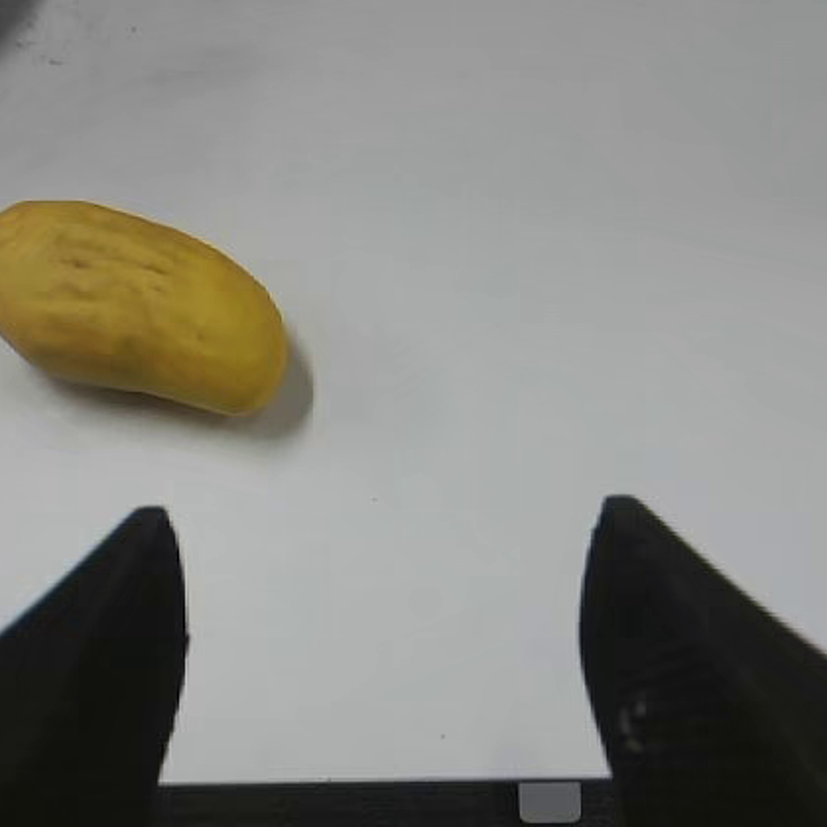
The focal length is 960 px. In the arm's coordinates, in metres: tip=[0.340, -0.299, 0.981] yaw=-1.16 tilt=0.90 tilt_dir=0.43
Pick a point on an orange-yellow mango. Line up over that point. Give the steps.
Orange-yellow mango: at (130, 306)
Where the gripper would land: (392, 754)
Error right in the image ≈ -0.082 m
Error up in the image ≈ 0.130 m
Image right, in the arm's axes = (cos(yaw), sin(yaw)) = (cos(-1.16), sin(-1.16)) = (0.399, -0.917)
Image up, in the arm's axes = (-sin(yaw), cos(yaw)) = (0.917, 0.399)
Move = error right × image right + error up × image up = -0.082 × (0.399, -0.917) + 0.130 × (0.917, 0.399) = (0.086, 0.127) m
New position = tip + move = (0.340, -0.299) + (0.086, 0.127) = (0.426, -0.172) m
Length of the move = √(0.086² + 0.127²) = 0.153 m
Lined up already (within 0.02 m)? 0.153 ≥ 0.02, so no
